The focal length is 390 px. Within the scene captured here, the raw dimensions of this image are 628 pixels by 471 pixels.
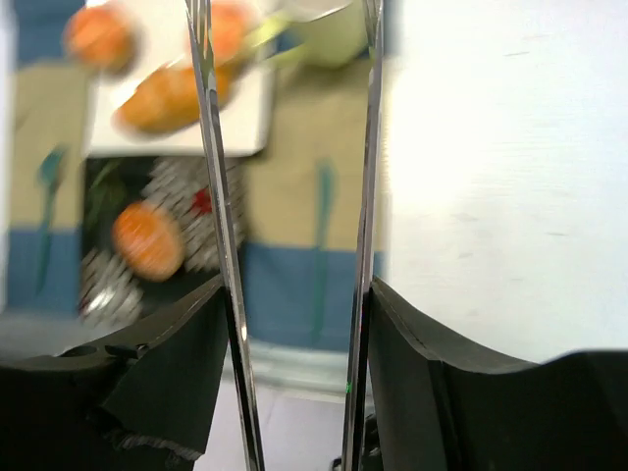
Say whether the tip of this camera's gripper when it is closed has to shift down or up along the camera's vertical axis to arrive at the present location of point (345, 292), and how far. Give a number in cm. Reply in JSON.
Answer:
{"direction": "down", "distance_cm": 3.6}

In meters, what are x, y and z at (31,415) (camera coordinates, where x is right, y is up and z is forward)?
(-0.037, -0.023, 0.050)

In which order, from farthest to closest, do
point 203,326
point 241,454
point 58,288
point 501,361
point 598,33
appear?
point 58,288 > point 241,454 > point 598,33 > point 203,326 > point 501,361

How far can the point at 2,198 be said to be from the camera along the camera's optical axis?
47.8 centimetres

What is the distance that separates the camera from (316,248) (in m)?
0.396

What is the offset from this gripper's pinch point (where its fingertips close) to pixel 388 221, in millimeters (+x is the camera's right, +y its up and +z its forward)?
(80, 37, 236)

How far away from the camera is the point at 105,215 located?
1.417ft

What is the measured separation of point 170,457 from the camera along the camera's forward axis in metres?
0.088

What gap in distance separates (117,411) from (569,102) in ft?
1.390

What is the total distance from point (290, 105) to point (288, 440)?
0.349 meters

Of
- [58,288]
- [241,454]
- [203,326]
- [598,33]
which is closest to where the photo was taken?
[203,326]

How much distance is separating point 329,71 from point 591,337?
0.354 metres

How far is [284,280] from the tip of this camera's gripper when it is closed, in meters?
0.255

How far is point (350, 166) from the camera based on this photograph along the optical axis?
0.387m

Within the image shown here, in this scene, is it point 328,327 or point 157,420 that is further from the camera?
point 328,327

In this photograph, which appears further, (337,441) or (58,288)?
(58,288)

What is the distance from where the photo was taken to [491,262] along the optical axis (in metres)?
0.366

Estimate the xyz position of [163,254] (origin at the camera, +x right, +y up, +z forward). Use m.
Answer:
(-0.159, -0.014, 0.404)

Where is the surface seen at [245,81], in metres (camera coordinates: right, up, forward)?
(-0.071, 0.164, 0.394)

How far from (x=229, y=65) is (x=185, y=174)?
0.120 m

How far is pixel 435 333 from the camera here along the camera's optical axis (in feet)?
0.295

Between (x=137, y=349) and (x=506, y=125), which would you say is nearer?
(x=137, y=349)

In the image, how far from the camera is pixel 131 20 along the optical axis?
42.5 centimetres

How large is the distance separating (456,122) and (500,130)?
0.042 metres

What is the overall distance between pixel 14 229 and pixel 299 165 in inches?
14.69

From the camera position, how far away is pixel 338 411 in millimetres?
395

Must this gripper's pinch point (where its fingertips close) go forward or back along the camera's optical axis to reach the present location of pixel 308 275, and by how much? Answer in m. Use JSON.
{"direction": "forward", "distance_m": 0.248}
